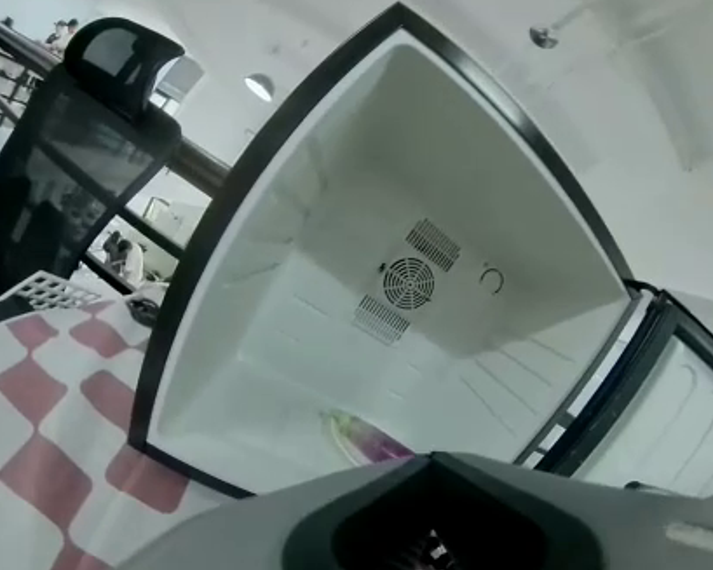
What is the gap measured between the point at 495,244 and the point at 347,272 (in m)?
0.238

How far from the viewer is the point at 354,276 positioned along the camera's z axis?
1.331 feet

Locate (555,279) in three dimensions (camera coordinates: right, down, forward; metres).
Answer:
(0.291, -0.018, 0.323)

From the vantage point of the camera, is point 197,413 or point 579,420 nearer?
point 579,420

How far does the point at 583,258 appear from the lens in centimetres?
24.4

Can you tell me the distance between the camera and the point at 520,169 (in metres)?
0.216

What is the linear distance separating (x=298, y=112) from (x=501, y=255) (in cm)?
35.9

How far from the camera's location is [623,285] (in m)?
0.215

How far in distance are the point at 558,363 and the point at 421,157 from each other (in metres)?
0.313

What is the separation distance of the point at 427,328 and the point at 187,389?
0.349 metres

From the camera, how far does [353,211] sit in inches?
15.36

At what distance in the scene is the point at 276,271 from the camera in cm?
39.3

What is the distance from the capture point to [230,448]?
0.799ft

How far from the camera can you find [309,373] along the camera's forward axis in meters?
0.422

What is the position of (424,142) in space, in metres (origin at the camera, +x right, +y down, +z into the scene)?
(0.070, -0.163, 0.280)

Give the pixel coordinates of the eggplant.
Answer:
[375,441]

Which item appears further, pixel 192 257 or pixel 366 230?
pixel 366 230

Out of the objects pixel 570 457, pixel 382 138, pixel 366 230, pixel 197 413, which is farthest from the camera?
pixel 366 230
